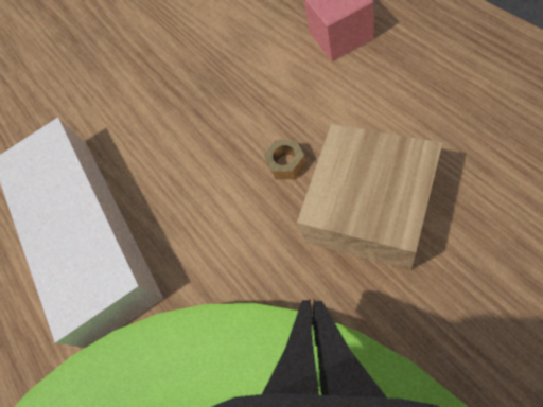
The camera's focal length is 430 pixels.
(1) In the image from the wrist camera, what shift lines the gripper up on the block at pixel 74,237? A rough figure will do.
Solution: Left by 117 mm, then up by 12 mm.
(2) How long is a straight line from the fingertips to the block at pixel 369,194? A rough figure will do.
Solution: Approx. 58 mm.
(3) Please report the distance between the lens and the block at pixel 339,24. A rough figure will do.
Solution: Approx. 240 mm.
(4) How far do the fingertips need to slide left or right to match up with the block at pixel 339,24? A rough figure will do.
Solution: Right by 18 mm.
(5) From the wrist camera, does the nut at pixel 283,151 show up left or right of the gripper?
Solution: Left.
(6) Would you say point 528,311 is less than 60 mm from the gripper's fingertips?
Solution: No.
